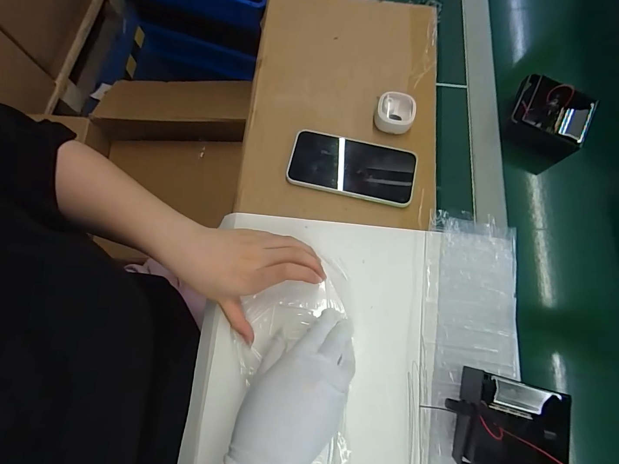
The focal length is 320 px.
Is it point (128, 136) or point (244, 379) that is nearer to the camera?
point (244, 379)

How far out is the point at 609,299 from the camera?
2.444 feet

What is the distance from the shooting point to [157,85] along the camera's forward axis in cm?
97.3

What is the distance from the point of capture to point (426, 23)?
479mm

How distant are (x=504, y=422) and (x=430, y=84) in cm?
42.5

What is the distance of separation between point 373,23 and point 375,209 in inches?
10.99

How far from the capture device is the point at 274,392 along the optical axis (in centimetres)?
26.8

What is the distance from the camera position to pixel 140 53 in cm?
148.4

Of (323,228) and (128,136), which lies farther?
(128,136)

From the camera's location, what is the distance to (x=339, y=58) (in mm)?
466

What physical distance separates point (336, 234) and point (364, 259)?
0.044 m

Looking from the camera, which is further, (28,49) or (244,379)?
(28,49)

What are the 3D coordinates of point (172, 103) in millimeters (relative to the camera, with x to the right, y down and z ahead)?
(-388, -366, 919)

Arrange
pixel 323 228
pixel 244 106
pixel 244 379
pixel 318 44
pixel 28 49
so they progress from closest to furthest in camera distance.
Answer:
pixel 244 379, pixel 323 228, pixel 318 44, pixel 244 106, pixel 28 49

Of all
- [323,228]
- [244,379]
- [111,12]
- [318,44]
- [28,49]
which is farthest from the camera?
[111,12]

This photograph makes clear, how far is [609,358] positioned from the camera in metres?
0.752

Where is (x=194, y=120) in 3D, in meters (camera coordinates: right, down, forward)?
(-0.308, -0.299, 0.870)

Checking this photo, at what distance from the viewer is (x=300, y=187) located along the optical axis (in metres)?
0.406

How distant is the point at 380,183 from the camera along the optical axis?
1.315 ft

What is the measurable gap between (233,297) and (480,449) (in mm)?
282

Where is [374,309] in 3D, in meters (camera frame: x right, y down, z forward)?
(0.076, 0.090, 0.376)

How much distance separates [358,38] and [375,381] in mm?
453

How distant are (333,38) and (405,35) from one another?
4.05 inches
